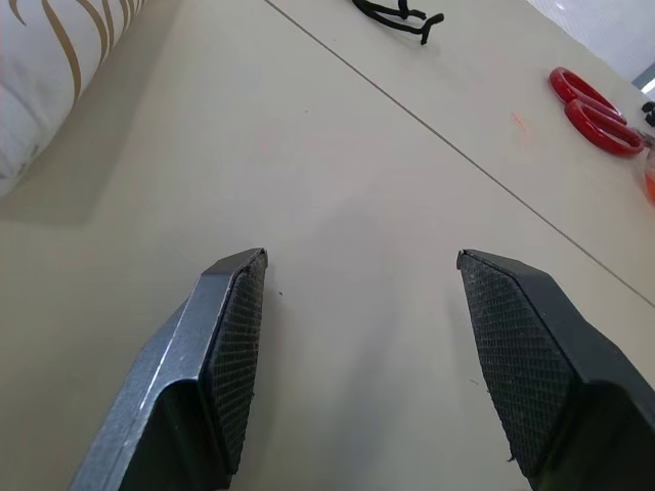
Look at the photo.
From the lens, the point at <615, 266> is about 8.3 inches away.
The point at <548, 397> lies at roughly 2.5 inches from the camera.
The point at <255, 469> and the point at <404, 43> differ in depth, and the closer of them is the point at <255, 469>.
